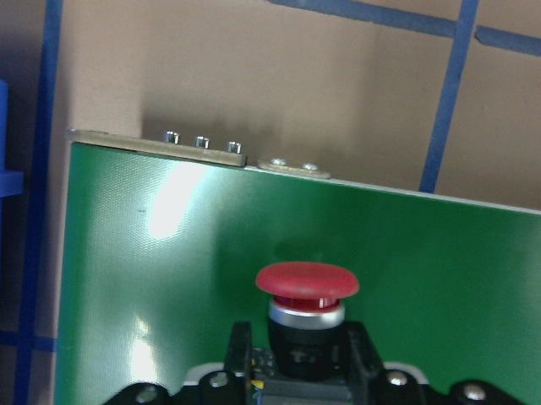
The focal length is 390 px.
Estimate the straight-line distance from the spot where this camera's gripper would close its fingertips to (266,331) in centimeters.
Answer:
2.8

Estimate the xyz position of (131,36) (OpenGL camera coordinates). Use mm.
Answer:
(-84, 99, -232)

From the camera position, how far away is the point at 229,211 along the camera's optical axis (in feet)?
0.588

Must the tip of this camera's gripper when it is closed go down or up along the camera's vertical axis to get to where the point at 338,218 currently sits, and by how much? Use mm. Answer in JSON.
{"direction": "up", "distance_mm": 51}

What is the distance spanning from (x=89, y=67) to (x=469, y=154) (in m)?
0.239

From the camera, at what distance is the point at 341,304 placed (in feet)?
0.517

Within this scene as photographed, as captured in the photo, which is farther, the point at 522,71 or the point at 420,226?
the point at 522,71

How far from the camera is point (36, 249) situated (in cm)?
25.0

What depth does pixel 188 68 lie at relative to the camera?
0.771ft

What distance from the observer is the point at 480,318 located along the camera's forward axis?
7.52 inches

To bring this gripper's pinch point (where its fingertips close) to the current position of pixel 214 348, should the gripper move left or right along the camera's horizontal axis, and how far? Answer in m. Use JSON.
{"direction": "left", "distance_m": 0.041}

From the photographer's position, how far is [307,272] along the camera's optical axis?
0.522 feet

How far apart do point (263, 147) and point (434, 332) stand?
139mm

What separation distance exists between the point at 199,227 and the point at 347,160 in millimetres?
111

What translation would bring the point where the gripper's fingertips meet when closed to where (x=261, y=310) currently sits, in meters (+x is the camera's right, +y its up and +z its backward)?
(-0.018, 0.007, -0.025)

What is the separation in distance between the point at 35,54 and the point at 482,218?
26.3 centimetres

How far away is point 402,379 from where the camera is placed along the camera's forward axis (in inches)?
4.36

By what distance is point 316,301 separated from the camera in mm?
154

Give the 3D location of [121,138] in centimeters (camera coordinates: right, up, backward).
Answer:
(-6.7, 2.9, -17.2)

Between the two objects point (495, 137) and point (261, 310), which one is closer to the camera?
point (261, 310)

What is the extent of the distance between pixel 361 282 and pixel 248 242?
57 millimetres

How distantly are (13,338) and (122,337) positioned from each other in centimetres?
12.7

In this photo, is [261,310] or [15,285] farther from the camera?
[15,285]

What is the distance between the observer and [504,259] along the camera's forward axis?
0.612 feet

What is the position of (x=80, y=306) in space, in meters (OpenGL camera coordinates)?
(-0.090, -0.048, -0.183)
